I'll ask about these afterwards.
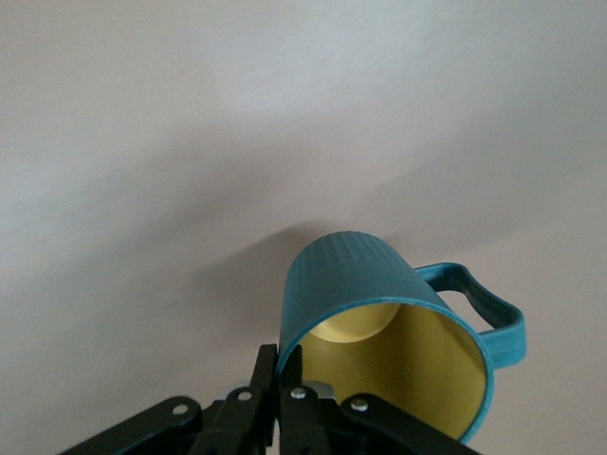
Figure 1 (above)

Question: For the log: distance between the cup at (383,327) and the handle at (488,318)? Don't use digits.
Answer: three inches

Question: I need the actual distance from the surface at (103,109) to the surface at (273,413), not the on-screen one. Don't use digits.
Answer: nine inches

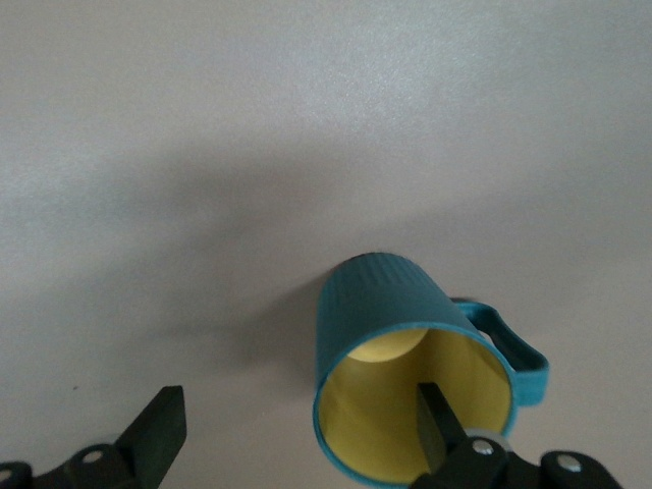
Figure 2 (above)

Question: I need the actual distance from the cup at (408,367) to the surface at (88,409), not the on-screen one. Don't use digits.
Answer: eight inches

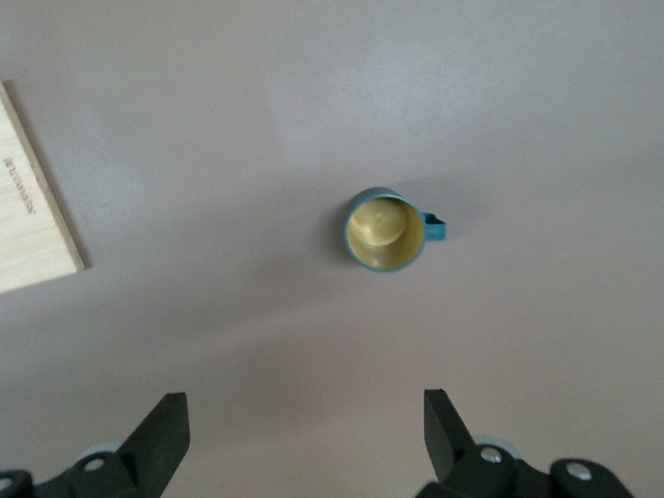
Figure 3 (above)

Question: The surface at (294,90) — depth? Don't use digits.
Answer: eighteen inches

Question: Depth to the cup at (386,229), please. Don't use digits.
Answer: nineteen inches

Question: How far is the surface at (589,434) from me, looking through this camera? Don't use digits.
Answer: twenty-two inches

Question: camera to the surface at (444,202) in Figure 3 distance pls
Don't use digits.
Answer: nineteen inches

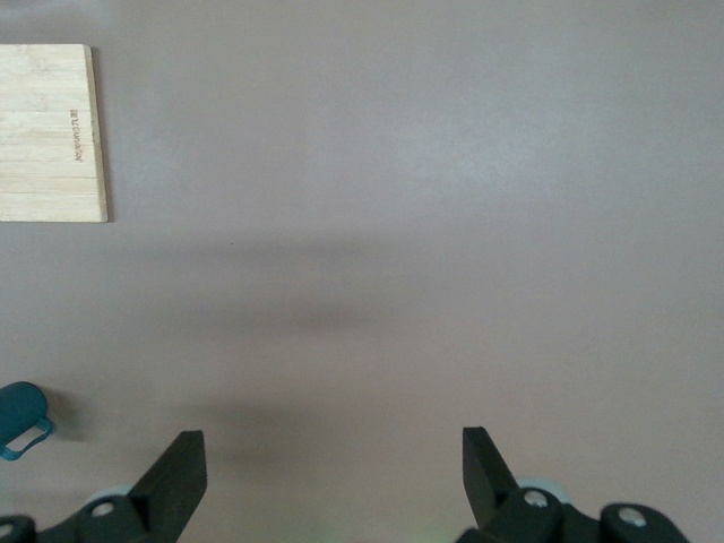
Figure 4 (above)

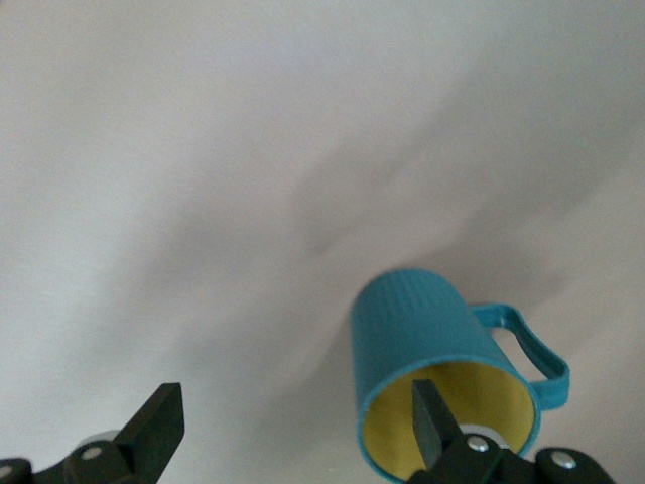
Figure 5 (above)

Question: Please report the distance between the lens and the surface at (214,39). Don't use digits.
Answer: eight inches

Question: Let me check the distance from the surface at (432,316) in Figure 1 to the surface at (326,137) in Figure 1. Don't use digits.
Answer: six inches

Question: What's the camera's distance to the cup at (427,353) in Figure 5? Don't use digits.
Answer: seven inches

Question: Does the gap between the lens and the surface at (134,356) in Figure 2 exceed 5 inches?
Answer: yes

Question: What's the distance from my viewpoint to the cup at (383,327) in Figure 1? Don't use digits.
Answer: nine inches

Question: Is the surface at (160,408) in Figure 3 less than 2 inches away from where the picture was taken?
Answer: no

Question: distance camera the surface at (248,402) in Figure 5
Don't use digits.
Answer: eleven inches

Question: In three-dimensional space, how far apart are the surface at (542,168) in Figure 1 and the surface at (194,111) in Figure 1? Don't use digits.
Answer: ten inches

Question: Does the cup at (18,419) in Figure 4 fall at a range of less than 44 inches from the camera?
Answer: yes

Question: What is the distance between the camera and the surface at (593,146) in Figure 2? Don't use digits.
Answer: nine inches

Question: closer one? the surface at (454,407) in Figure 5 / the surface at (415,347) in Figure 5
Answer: the surface at (415,347) in Figure 5

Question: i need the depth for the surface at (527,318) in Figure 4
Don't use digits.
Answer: twenty-four inches

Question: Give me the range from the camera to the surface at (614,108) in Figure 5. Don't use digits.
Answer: eight inches

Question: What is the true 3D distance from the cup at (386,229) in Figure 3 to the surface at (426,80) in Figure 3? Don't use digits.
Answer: seven inches

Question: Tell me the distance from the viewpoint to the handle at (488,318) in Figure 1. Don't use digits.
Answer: seven inches

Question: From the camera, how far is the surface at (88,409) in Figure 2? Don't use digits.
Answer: ten inches

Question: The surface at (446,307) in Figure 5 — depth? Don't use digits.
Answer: eight inches

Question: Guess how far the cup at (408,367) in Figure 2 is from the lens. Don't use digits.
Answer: nine inches

